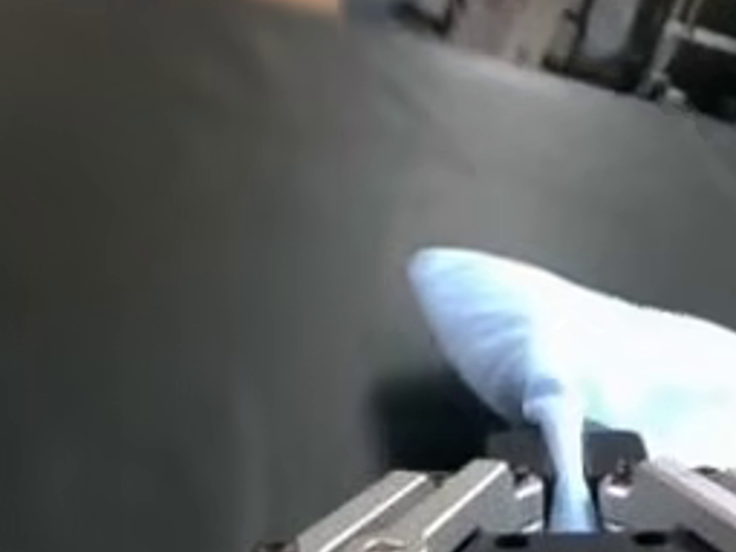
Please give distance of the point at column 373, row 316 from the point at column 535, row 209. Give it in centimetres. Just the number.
12.8

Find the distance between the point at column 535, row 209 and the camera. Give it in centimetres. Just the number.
40.4

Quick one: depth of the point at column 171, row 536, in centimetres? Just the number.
21.6

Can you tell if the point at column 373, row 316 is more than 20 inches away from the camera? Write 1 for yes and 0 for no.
0

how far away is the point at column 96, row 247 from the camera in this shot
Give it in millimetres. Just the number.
303

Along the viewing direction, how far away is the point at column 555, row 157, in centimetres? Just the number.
46.5

